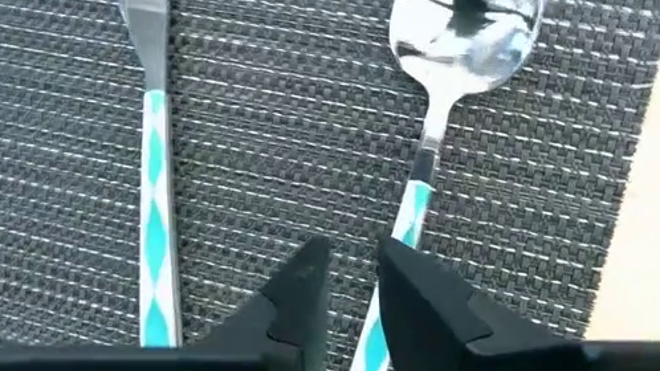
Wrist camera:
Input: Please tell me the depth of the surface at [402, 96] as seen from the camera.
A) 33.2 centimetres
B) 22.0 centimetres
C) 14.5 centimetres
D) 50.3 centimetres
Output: C)
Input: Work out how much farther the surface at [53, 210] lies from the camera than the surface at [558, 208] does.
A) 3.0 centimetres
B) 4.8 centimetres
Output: A)
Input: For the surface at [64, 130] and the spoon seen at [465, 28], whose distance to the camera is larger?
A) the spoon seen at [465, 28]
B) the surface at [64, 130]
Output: B)
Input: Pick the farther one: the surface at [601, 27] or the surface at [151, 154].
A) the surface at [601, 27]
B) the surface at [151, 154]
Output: B)
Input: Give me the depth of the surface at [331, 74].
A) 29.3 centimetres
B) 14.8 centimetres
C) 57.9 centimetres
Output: B)
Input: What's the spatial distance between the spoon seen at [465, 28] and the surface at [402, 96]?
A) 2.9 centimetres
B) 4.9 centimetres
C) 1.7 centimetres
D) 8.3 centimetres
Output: A)
